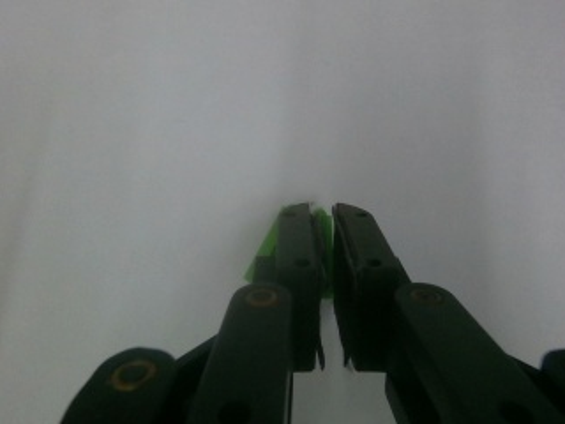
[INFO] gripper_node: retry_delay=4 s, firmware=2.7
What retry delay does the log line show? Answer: The log line shows a retry delay of 4 s.
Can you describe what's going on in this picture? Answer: A dark robotic gripper reaches in from the bottom of the frame, its two fingers close together. A small green object is partly hidden behind the fingers. Everything else is a plain, pale surface.
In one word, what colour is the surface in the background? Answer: White
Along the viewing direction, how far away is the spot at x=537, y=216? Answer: 12.4 cm
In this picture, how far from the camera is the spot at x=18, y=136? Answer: 11.6 cm
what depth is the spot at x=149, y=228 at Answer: 11.4 cm
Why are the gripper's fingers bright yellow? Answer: The gripper's fingers aren't bright yellow; they are black or very dark.
